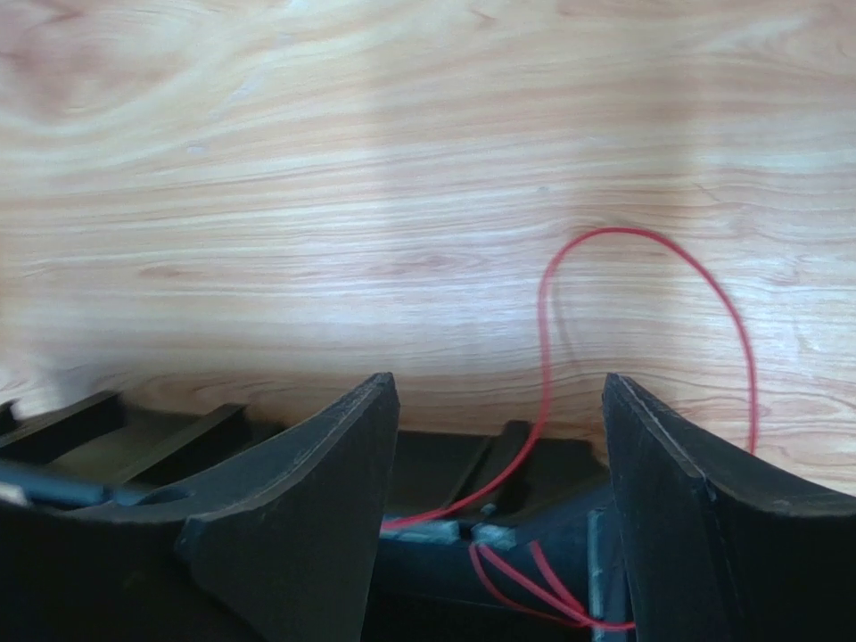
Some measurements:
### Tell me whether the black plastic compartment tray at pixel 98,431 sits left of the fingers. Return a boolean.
True

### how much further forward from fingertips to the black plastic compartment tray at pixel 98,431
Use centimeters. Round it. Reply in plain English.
For the fingertips to be even with the black plastic compartment tray at pixel 98,431, the arm must advance 6 centimeters.

